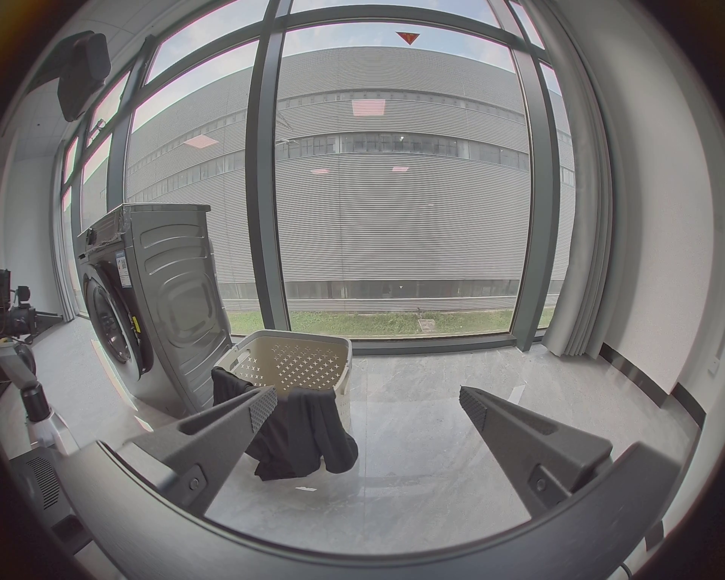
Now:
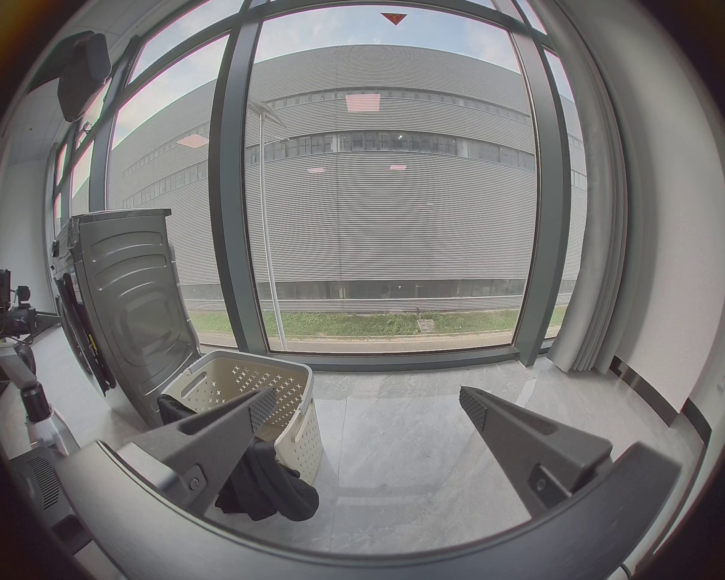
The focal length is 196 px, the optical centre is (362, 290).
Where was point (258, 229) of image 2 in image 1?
[287, 227]
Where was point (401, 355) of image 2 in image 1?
[411, 340]
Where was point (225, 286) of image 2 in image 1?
[258, 279]
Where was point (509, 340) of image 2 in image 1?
[507, 328]
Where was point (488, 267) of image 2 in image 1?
[488, 262]
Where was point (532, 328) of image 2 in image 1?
[526, 319]
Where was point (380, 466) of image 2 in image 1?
[402, 430]
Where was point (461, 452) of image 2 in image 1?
[469, 418]
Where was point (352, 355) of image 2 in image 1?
[369, 341]
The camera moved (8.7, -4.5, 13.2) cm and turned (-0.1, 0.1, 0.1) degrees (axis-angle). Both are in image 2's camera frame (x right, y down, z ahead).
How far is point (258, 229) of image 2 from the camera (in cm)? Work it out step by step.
Same point in image 1: (287, 227)
Lens distortion: too large to triangulate
Estimated depth ≈ 79.4 cm
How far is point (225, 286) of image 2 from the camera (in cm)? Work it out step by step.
Same point in image 1: (258, 279)
Lens distortion: too large to triangulate
Estimated depth ≈ 71.9 cm
